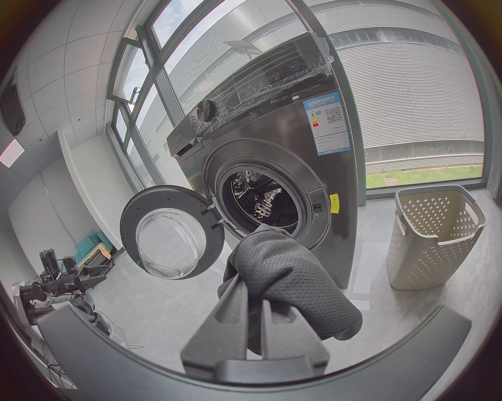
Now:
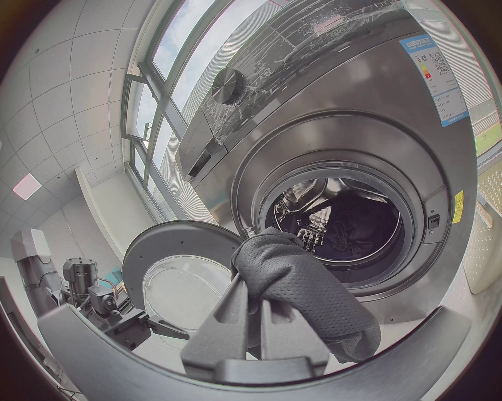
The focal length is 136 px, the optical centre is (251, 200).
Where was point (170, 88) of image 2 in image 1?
[165, 57]
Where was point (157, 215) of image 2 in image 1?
[134, 178]
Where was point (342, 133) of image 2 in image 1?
[261, 150]
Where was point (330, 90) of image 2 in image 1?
[256, 128]
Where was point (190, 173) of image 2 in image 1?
[177, 153]
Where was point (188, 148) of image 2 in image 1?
[178, 137]
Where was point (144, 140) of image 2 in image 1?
[130, 103]
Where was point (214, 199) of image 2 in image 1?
[192, 172]
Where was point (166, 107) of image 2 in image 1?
[157, 75]
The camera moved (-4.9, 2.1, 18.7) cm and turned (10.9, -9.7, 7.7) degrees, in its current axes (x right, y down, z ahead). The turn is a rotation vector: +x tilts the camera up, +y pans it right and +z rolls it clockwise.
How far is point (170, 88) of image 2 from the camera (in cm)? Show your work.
In image 1: (165, 57)
Lens distortion: too large to triangulate
Depth by eye: about 113.7 cm
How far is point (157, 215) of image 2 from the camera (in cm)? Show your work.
In image 1: (134, 178)
Lens distortion: too large to triangulate
Depth by eye: about 324.3 cm
